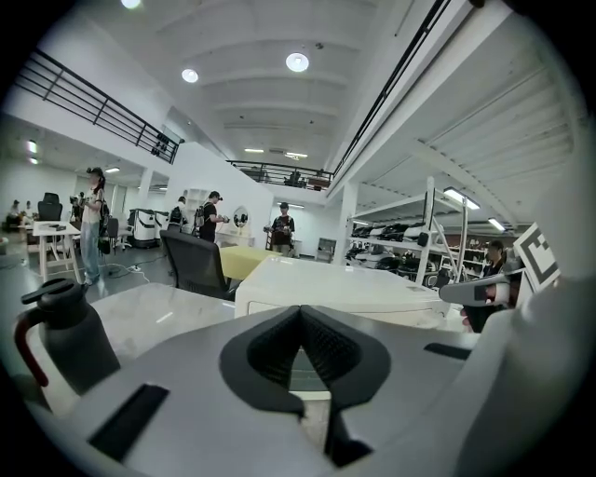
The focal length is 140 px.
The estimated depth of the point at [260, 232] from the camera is 3.63 m.
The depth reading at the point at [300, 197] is 5.20 m.
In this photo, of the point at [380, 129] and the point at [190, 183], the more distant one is the point at [190, 183].
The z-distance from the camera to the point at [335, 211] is 5.81 m.
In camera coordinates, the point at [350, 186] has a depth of 2.91 m.
